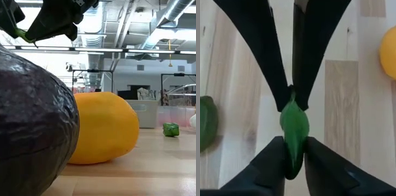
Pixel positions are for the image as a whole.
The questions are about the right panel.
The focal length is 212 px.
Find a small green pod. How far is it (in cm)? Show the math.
Location: (294, 124)
Edge pixels: (291, 94), (299, 169)
Apparent span = √((299 - 291)² + (169 - 94)²) = 75 px
Real span ≈ 3.7 cm
Distance from the camera = focal length × real span / apparent span = 212 × 3.7 / 75 = 10.5 cm
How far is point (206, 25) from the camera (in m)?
0.318
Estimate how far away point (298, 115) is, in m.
0.102
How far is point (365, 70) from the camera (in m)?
0.292
